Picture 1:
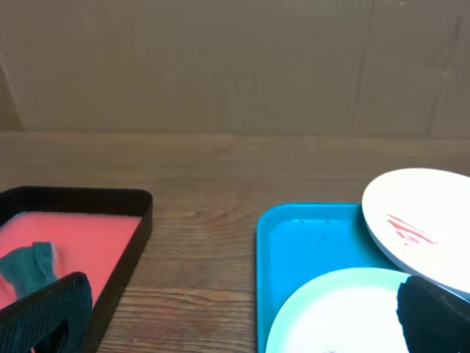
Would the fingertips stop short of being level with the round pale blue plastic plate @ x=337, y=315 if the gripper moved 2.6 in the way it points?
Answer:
Yes.
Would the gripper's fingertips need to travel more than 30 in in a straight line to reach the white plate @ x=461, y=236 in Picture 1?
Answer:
No.
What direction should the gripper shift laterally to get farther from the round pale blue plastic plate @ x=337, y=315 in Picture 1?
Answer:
Left.
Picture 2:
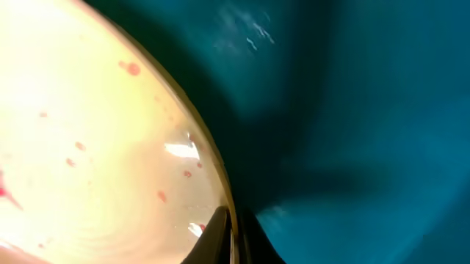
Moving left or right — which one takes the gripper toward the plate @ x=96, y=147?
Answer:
Left.
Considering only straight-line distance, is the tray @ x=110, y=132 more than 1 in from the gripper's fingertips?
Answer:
Yes.
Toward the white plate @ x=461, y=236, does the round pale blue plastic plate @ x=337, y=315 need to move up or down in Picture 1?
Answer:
Up.
